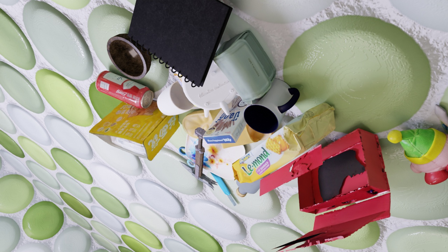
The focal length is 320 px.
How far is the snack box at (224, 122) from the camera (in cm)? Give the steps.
Edge pixels: (238, 96), (207, 143)
Real size ≈ 13.0 cm
Apparent size = √((238 - 207)² + (143 - 96)²) = 56 px
Depth = focal length × real size / apparent size = 320 × 13.0 / 56 = 74.3 cm
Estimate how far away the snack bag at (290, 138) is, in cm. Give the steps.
Edge pixels: (234, 179), (334, 111)
Real size ≈ 26.7 cm
Apparent size = √((334 - 234)² + (179 - 111)²) = 121 px
Depth = focal length × real size / apparent size = 320 × 26.7 / 121 = 70.6 cm
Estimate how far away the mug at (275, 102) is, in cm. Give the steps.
Edge pixels: (285, 82), (253, 130)
Real size ≈ 12.2 cm
Apparent size = √((285 - 253)² + (130 - 82)²) = 58 px
Depth = focal length × real size / apparent size = 320 × 12.2 / 58 = 67.3 cm
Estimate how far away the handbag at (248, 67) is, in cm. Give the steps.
Edge pixels: (227, 40), (265, 94)
Real size ≈ 13.3 cm
Apparent size = √((265 - 227)² + (94 - 40)²) = 66 px
Depth = focal length × real size / apparent size = 320 × 13.3 / 66 = 64.5 cm
